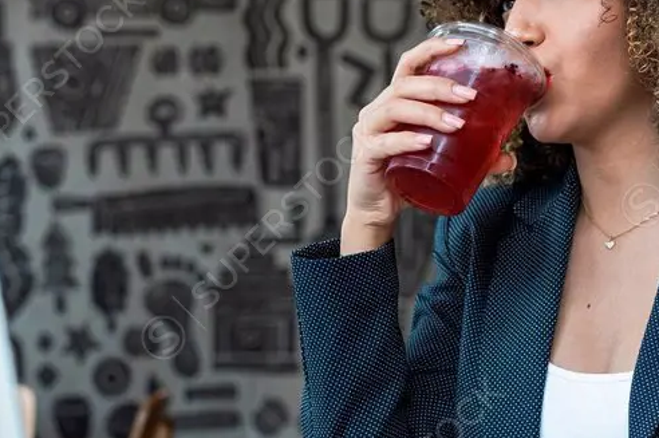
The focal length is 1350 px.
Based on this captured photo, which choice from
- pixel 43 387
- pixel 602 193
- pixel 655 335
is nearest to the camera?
pixel 655 335

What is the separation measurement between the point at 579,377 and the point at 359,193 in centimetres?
30

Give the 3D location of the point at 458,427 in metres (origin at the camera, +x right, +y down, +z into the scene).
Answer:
(0.14, 0.23, 1.48)

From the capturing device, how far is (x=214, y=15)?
411 centimetres

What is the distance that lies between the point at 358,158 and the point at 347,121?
275 centimetres

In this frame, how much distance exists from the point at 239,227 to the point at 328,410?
266 centimetres

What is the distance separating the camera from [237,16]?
4115 mm

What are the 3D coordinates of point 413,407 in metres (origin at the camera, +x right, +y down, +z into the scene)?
(0.09, 0.21, 1.51)

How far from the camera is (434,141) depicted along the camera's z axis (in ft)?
4.26

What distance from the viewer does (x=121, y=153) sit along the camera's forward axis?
158 inches

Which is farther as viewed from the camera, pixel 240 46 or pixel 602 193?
pixel 240 46

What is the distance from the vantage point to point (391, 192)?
4.60 feet

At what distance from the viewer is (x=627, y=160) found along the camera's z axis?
1528 mm

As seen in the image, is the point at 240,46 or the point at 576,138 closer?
the point at 576,138

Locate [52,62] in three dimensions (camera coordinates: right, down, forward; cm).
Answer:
(-81, -46, 400)

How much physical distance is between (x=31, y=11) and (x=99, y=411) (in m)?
1.19

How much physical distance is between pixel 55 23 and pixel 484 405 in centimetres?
284

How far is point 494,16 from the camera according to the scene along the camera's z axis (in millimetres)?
1732

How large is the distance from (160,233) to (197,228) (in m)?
0.11

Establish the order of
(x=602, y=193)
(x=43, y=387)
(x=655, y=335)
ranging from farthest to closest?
(x=43, y=387) > (x=602, y=193) > (x=655, y=335)

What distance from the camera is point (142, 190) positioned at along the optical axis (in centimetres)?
404

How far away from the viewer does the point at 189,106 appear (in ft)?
13.4
